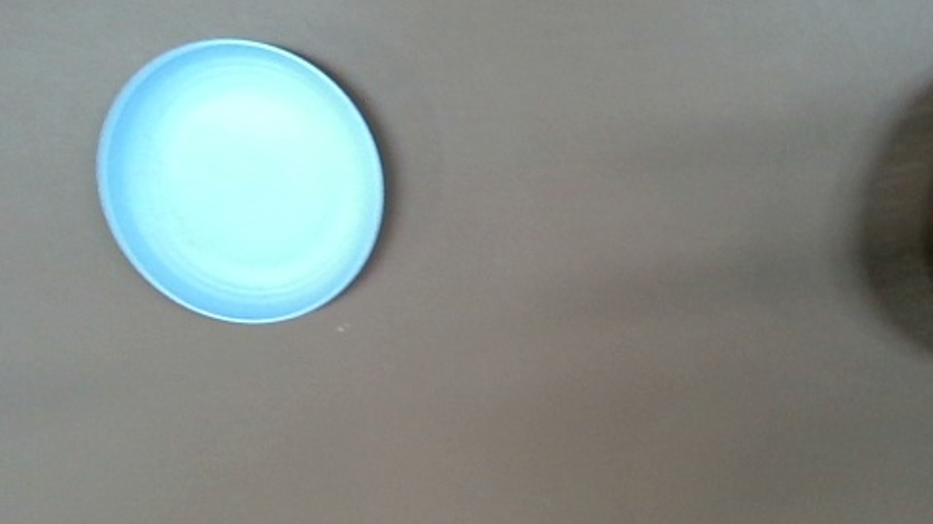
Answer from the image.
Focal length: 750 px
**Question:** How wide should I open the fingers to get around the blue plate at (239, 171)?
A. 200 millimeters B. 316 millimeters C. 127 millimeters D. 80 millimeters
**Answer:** A. 200 millimeters

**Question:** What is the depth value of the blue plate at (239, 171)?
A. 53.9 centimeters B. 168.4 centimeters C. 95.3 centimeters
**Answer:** A. 53.9 centimeters

